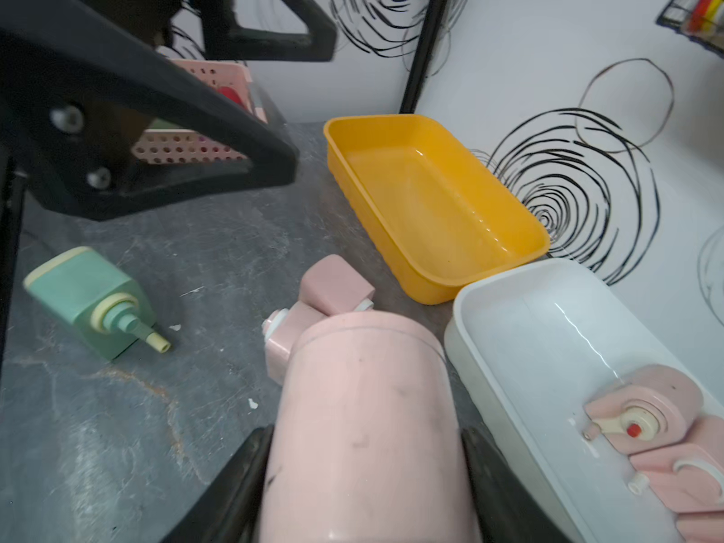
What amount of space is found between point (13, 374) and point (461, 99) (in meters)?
0.803

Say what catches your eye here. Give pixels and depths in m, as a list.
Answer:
- pink sharpener [364,423]: 0.069 m

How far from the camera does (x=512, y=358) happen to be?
388mm

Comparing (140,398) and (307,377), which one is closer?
(307,377)

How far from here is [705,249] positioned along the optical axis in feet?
1.306

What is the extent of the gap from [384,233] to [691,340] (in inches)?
18.15

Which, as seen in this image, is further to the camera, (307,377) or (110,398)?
(110,398)

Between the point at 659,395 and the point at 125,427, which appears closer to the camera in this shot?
the point at 125,427

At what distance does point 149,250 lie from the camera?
379 mm

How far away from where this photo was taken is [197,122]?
0.296 ft

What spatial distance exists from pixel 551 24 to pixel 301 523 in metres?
0.696

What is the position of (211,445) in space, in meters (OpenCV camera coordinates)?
(-0.134, 0.145, 0.274)

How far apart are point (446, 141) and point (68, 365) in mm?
608

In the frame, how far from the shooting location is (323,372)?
0.267ft

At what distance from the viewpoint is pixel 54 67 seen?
0.240ft

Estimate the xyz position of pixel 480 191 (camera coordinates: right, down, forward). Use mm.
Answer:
(207, -131, 527)

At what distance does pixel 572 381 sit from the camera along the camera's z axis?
15.08 inches

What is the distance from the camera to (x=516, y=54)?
21.87 inches
